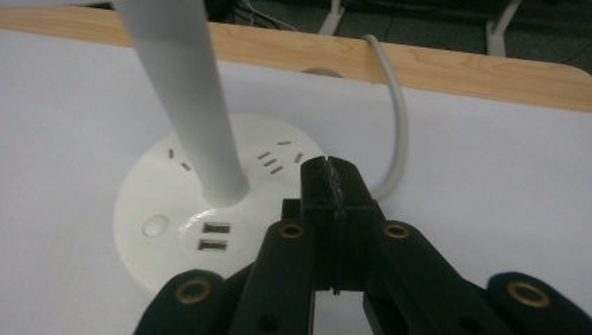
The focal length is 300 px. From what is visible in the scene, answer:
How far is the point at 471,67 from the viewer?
0.996 feet

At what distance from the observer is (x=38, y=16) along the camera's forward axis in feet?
1.226

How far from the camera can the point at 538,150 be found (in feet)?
0.690

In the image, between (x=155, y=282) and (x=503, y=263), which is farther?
(x=503, y=263)

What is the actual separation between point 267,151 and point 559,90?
11.51 inches

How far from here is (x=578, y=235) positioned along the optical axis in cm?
17.2

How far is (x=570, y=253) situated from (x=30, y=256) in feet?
0.987

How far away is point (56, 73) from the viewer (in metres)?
0.273

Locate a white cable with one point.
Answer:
(397,113)

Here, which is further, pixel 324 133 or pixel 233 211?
pixel 324 133

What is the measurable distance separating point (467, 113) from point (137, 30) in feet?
0.758

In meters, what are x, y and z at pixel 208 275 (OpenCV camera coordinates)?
(-0.017, 0.022, 0.061)

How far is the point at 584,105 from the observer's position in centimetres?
27.1

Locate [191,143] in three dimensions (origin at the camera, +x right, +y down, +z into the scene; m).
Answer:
(-0.041, -0.010, 0.120)

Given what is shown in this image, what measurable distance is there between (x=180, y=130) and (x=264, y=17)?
167.2cm

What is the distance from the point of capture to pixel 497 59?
0.311 meters

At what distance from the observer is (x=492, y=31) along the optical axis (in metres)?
1.487

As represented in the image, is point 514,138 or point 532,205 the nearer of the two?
point 532,205
